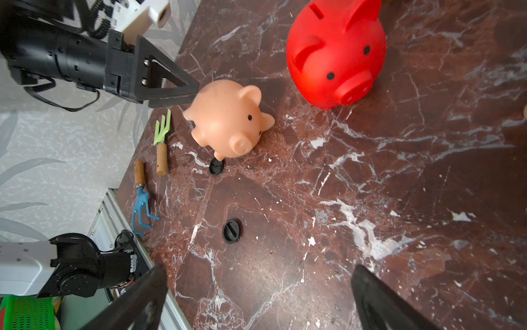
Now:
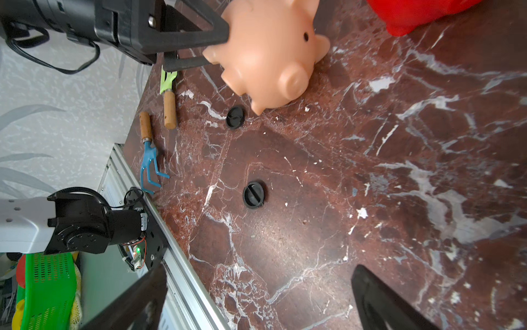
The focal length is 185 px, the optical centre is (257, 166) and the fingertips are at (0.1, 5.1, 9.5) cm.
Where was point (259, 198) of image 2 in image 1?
[235, 234]
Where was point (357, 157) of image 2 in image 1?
[305, 197]
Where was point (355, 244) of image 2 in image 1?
[308, 268]
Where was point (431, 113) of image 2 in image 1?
[349, 164]
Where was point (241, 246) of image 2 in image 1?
[221, 279]
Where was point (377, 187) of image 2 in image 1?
[320, 220]
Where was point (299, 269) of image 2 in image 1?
[268, 294]
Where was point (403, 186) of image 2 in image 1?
[337, 218]
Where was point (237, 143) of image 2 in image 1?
[218, 187]
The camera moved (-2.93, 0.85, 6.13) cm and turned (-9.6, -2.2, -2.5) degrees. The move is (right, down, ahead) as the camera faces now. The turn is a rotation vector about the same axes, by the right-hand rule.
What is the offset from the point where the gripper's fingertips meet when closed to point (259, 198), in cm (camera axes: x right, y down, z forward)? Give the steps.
Match in image 1: (235, 234)
Lens distortion: small
With the camera's turn undone = (235, 234) rotated by (9.6, 2.2, 2.5) degrees = (241, 200)
Shift in x = 241 - 259 = -18 px
Pixels from centre = 241 - 257 = -16 px
Depth = (focal length · move right - pixels from centre · move ahead) / shift = (185 · (-2.93) - (-16) · 6.13) / (-18) = (-542.05 - (-98.08)) / (-18) = -443.97 / (-18) = 24.7 cm
Right of the camera ≈ 0.2 cm
Down from the camera ≈ 4.0 cm
From the fingertips = (right, down, depth) - fingertips = (0.2, 4.0, 24.7) - (0.1, 5.1, 9.5) = (0.1, -1.1, 15.2) cm
Between the fingers? no
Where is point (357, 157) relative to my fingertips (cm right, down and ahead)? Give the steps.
Match in image 1: (305, 197)
Lens distortion: small
With the camera's turn undone = (305, 197) rotated by (9.6, 2.2, 2.5) degrees = (311, 168)
Shift in x = 311 - 357 = -46 px
Pixels from centre = 311 - 257 = 54 px
Depth = (focal length · move right - pixels from centre · move ahead) / shift = (185 · (-2.93) - 54 · 6.13) / (-46) = (-542.05 - 331.02) / (-46) = -873.07 / (-46) = 19.0 cm
Right of the camera = (x - centre x) · depth / focal length = (357 - 257) · 19.0 / 185 = 10.3 cm
Down from the camera = (y - centre y) · depth / focal length = (157 - 166) · 19.0 / 185 = -0.9 cm
From the fingertips = (right, down, depth) - fingertips = (10.3, -0.9, 19.0) - (0.1, 5.1, 9.5) = (10.2, -6.0, 9.5) cm
Between the fingers? no
